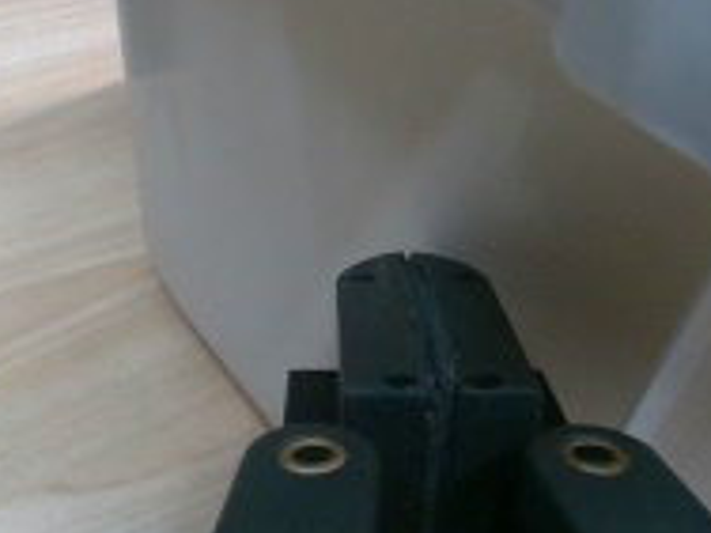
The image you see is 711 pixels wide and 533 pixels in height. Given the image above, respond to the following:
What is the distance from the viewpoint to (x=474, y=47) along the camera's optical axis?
0.280ft

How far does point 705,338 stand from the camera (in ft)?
0.265

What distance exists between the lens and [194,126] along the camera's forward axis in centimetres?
15.7

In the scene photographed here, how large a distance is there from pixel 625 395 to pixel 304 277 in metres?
0.065

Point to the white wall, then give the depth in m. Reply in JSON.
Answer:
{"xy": [323, 88], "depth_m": 0.107}

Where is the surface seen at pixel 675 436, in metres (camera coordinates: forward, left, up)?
(0.088, -0.034, -0.018)

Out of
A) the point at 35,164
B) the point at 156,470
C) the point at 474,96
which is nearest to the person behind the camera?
the point at 474,96

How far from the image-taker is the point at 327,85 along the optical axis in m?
0.105

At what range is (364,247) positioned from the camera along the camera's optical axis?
118 mm

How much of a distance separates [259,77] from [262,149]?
0.014 meters

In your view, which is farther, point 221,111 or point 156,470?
point 156,470

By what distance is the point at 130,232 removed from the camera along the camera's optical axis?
221 millimetres

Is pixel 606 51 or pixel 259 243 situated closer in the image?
pixel 606 51

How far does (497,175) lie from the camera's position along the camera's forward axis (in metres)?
0.090

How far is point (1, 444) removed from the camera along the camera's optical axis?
6.63 inches

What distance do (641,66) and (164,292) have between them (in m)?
0.157

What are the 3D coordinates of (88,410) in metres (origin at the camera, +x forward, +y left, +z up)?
(0.177, 0.059, -0.032)
